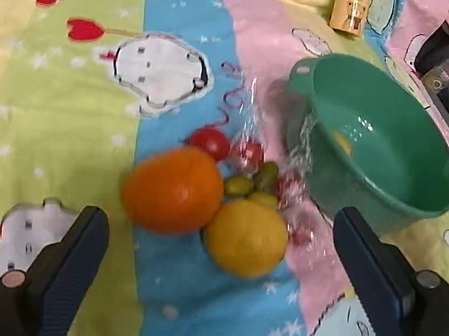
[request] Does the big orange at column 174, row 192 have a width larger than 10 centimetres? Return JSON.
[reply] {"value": false}
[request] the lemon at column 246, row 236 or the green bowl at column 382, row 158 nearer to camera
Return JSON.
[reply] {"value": "lemon"}
